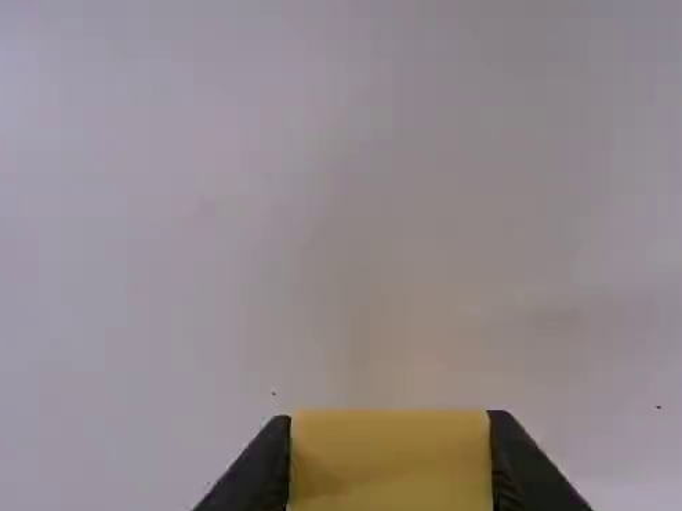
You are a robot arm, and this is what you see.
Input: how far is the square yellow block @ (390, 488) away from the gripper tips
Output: About 12 millimetres
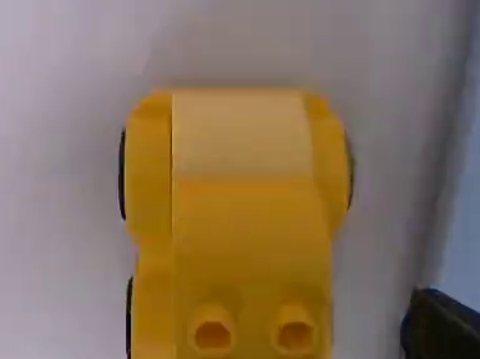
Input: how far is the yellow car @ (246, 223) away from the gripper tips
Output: About 23 millimetres
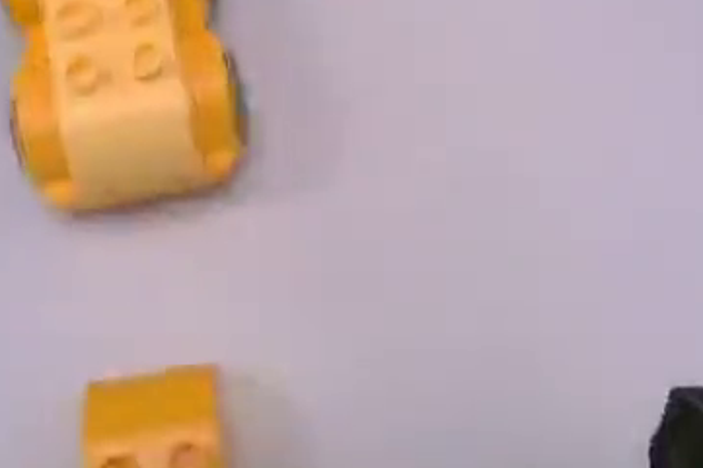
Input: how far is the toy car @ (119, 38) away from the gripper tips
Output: About 130 millimetres
